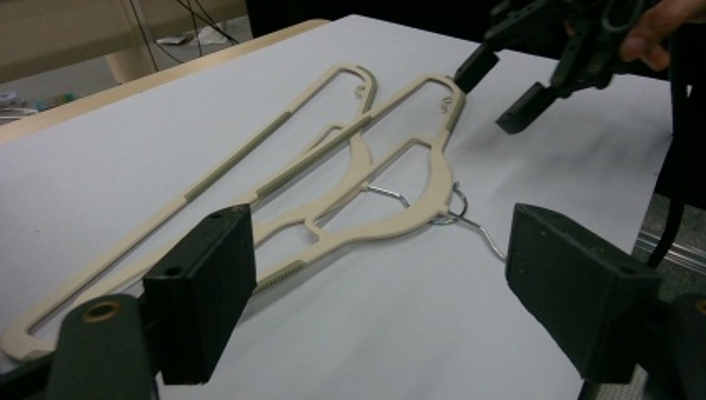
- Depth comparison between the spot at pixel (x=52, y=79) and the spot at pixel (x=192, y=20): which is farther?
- The spot at pixel (x=52, y=79) is further.
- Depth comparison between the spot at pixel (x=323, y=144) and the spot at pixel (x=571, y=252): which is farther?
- The spot at pixel (x=323, y=144) is further.
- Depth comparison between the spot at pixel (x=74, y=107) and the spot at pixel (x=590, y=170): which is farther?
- The spot at pixel (x=74, y=107) is further.
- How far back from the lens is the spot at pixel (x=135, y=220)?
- Looks like 11 inches.
